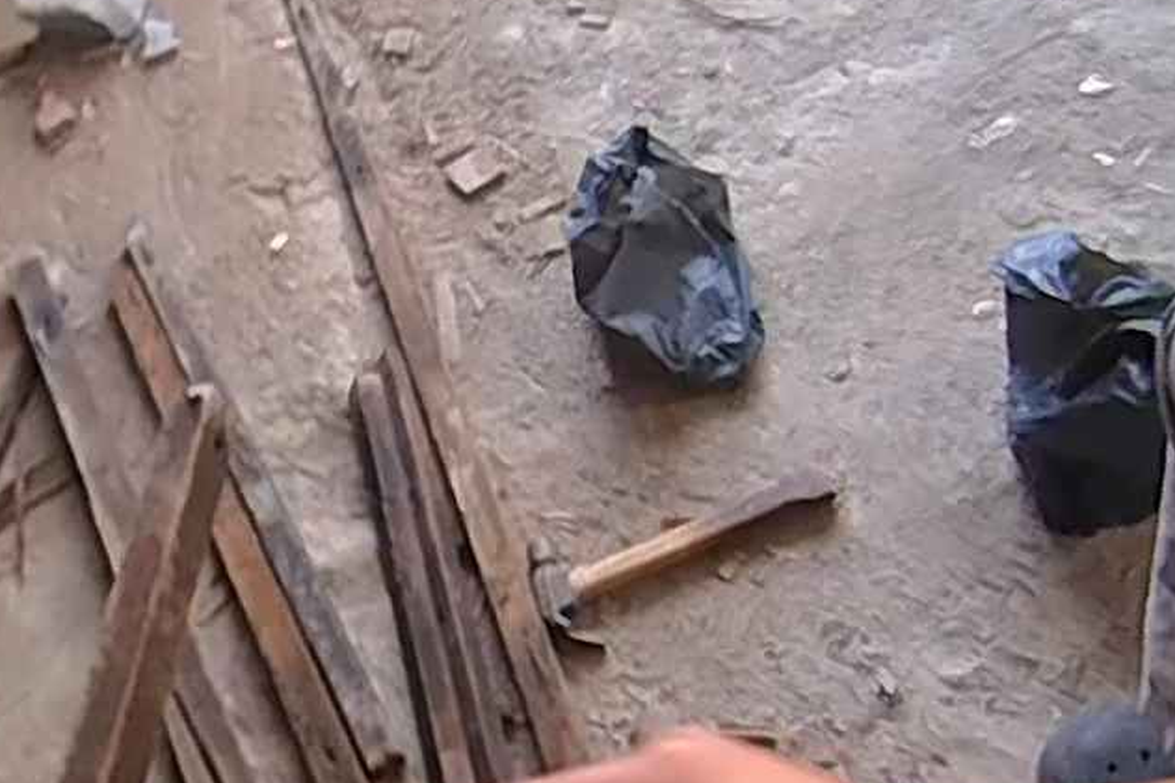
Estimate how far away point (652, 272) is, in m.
1.006
